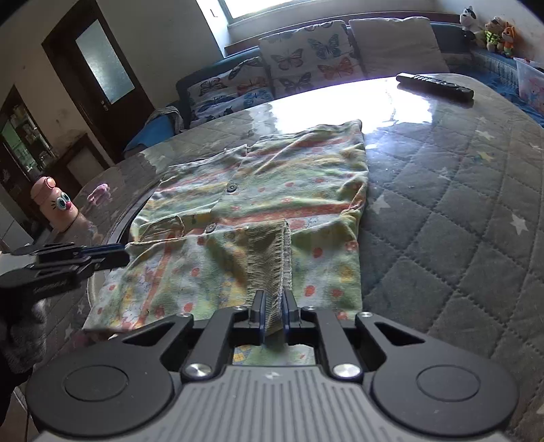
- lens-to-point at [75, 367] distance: 0.045 meters.
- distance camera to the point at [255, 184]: 0.307 meters.
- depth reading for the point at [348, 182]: 0.239 meters.
